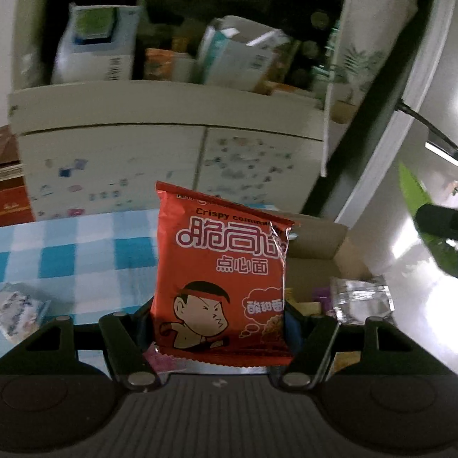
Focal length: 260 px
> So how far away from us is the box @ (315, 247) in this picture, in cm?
38.3
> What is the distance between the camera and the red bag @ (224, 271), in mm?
125
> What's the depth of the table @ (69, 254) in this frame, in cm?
31.3
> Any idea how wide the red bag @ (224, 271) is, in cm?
6.5
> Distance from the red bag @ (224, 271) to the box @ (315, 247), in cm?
29.7
